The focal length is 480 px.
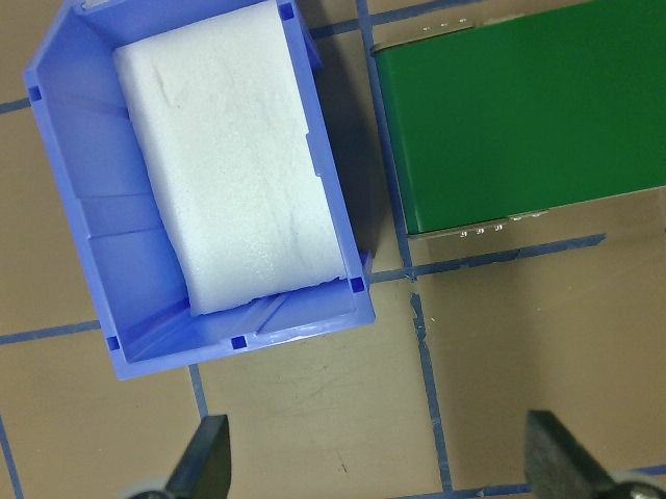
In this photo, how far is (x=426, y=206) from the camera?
1.278ft

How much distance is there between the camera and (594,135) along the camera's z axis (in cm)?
37.1

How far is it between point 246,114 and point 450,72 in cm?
18.1

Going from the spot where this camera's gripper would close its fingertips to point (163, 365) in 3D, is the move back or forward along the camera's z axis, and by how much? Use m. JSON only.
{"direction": "forward", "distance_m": 0.201}

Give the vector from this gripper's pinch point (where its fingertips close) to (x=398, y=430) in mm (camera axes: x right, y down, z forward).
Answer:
(51, 126, 334)

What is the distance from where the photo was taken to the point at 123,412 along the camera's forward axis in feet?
1.71

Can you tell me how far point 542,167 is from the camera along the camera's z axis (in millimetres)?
376

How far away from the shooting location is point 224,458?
5.54 inches

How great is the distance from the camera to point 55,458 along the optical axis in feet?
1.77

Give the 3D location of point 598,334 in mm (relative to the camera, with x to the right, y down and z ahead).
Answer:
(252, 79, 462)

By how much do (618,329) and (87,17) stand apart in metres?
0.55

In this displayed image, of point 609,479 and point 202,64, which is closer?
point 609,479

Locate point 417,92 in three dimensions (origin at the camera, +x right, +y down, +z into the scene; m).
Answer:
(0.064, -0.126, 0.380)

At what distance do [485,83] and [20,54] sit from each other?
451 mm

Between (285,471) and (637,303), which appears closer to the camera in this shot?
(637,303)

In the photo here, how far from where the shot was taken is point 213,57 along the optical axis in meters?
0.43

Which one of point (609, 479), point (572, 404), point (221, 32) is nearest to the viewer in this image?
point (609, 479)

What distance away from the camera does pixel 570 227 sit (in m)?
0.45

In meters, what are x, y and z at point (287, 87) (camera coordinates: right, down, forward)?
(-0.043, -0.146, 0.430)

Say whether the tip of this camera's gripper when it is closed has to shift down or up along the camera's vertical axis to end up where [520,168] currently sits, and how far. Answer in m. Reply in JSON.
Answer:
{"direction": "up", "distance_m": 0.122}

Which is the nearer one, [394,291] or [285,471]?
[394,291]

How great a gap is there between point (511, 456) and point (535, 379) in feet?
0.28

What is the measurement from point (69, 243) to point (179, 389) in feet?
0.63

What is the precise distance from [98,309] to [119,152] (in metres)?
0.14

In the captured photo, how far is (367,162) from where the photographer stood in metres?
0.46

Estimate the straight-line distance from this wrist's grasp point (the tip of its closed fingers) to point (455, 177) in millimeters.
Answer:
266

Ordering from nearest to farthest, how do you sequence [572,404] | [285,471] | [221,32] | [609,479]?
[609,479] → [221,32] → [572,404] → [285,471]
